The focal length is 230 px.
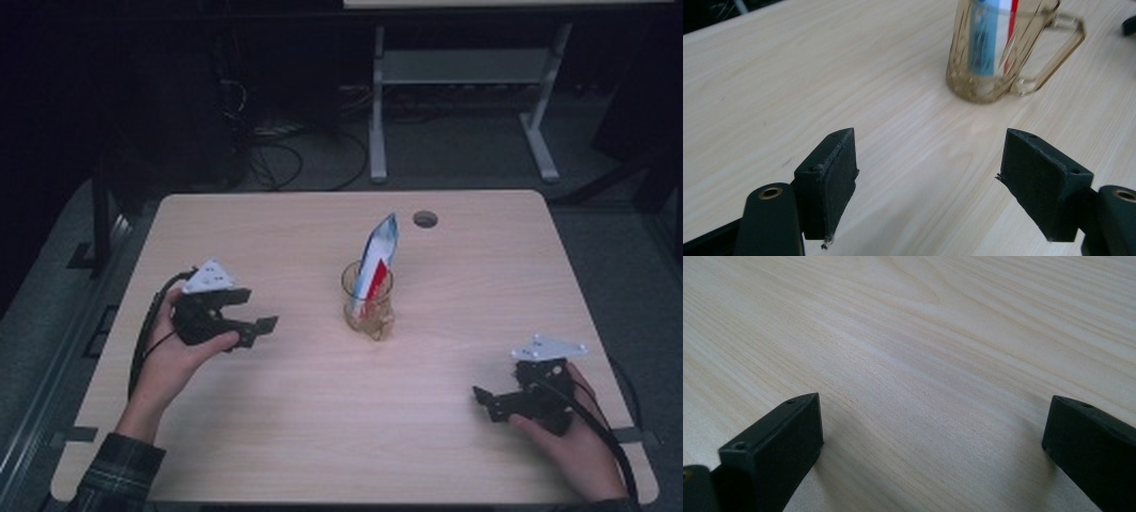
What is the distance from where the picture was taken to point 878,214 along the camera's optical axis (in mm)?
180

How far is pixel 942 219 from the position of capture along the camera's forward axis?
179 millimetres

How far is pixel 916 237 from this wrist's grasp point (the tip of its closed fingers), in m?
0.094

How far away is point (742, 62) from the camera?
0.890ft

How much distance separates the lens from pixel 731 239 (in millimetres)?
61

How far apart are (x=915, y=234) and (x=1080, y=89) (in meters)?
0.253

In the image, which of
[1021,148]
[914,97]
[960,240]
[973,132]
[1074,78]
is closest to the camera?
[1021,148]

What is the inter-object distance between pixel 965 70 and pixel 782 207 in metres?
0.209

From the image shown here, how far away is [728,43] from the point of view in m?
0.290

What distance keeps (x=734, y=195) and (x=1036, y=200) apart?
0.212 metres

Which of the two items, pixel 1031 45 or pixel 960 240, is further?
pixel 1031 45

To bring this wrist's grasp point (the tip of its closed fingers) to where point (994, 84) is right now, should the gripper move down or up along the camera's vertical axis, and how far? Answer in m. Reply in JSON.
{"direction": "up", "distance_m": 0.052}

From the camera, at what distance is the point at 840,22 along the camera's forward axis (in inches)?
12.88

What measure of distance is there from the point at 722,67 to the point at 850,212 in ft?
0.769

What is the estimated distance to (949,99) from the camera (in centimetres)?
25.1

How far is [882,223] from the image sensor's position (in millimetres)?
176

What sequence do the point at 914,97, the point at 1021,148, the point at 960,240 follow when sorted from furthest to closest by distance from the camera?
1. the point at 914,97
2. the point at 960,240
3. the point at 1021,148

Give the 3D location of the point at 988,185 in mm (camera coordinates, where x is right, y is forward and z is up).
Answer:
(67, 196, -49)

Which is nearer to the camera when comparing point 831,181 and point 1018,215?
point 831,181

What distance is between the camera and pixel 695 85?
0.813 ft

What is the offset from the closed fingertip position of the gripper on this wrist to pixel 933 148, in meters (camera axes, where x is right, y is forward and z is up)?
(0.013, 0.102, -0.012)

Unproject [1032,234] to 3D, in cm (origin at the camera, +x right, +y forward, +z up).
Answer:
(9.4, 17.6, -8.1)

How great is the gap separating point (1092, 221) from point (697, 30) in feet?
1.442

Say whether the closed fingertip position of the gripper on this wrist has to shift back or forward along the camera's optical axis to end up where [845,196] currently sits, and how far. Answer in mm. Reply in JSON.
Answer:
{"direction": "back", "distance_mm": 26}

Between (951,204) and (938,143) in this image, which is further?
(938,143)

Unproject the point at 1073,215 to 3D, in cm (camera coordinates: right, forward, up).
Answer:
(5.1, 7.1, -2.7)

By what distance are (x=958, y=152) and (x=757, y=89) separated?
222 millimetres
